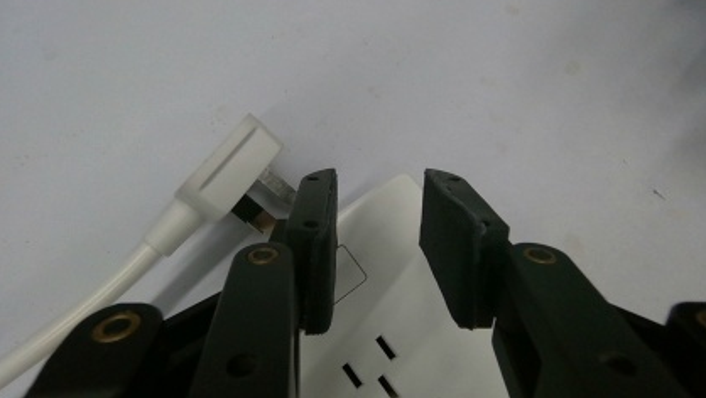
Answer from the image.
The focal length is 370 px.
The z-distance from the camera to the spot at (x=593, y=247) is 14.8 cm.
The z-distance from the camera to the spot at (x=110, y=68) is 16.1 cm.
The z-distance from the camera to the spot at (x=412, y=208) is 12.2 cm.
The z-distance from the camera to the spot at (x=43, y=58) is 16.1 cm.
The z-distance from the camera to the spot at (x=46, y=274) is 13.5 cm.
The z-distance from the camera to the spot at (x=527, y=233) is 14.8 cm.
